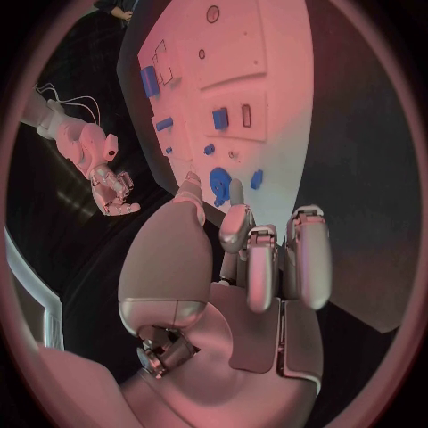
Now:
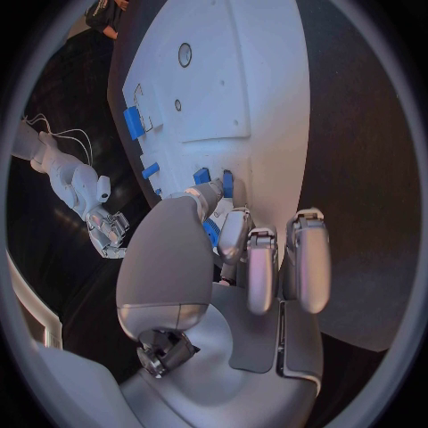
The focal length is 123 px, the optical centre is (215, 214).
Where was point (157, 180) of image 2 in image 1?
[168, 136]
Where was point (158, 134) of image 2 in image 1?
[174, 89]
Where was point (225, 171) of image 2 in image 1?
[243, 106]
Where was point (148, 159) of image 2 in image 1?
[161, 115]
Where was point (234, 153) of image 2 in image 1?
[252, 90]
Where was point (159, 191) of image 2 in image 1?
[169, 150]
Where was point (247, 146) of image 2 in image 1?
[264, 83]
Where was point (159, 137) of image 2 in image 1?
[175, 92]
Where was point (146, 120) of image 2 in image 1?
[165, 73]
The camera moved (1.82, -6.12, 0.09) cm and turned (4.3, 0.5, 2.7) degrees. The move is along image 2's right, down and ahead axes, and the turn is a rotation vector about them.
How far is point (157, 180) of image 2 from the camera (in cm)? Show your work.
Same point in image 1: (168, 136)
Lens distortion: too large to triangulate
Depth: about 29.6 cm
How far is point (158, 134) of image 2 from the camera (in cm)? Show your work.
Same point in image 1: (174, 89)
Lens distortion: too large to triangulate
Depth: about 20.1 cm
